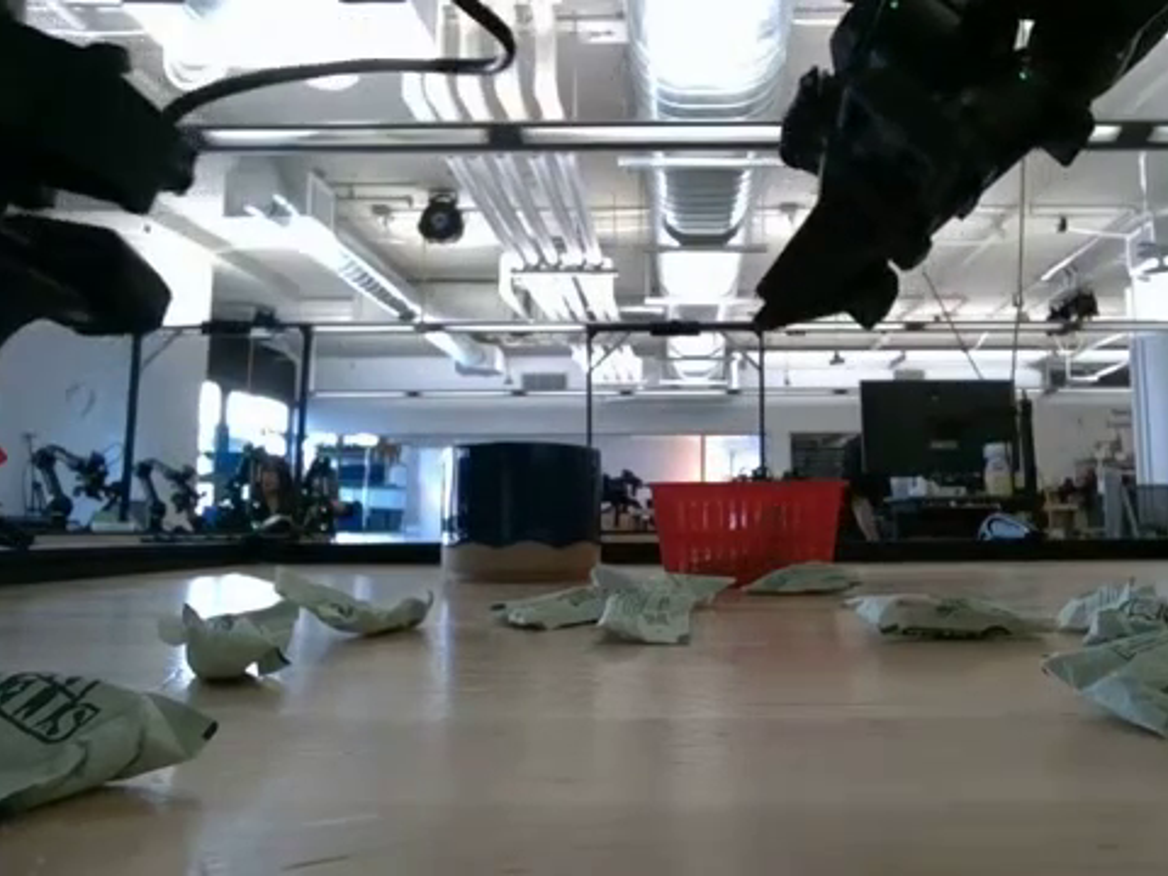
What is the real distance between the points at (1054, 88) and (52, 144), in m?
0.46
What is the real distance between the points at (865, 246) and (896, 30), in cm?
15.1
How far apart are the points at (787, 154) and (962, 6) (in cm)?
13.1
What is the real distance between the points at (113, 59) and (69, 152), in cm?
3.5
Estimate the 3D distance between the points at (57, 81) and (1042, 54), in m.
0.46
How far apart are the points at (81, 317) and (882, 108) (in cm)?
35.5
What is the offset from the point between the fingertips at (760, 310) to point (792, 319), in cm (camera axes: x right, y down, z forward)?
1.9, 0.3, 1.6
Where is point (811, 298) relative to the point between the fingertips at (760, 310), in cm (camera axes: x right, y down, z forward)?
3.1, -1.0, 2.1
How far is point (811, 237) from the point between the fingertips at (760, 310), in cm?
4.8
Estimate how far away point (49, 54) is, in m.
0.23
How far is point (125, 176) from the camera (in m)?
0.26
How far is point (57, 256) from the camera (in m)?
0.31
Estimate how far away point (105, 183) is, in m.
0.27
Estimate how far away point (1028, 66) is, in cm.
43.8
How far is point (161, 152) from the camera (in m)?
0.26
